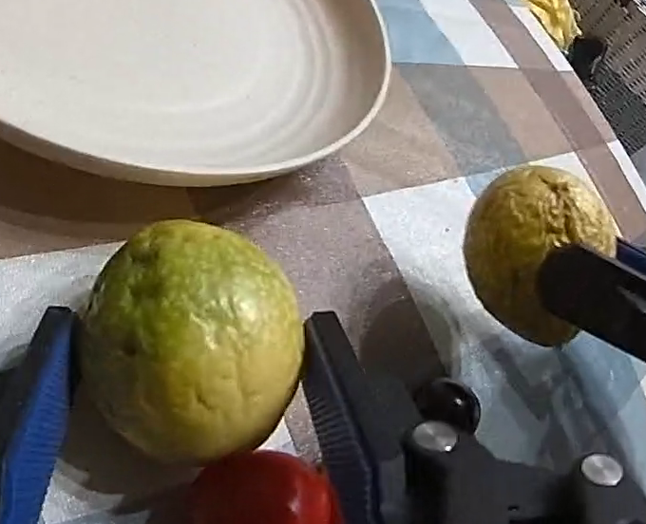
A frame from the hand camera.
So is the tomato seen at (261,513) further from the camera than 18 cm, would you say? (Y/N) N
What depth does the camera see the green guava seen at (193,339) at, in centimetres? about 9.9 cm
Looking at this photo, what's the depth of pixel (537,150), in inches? about 11.9 in
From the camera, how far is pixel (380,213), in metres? about 0.207 m
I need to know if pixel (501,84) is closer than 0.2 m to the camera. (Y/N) N
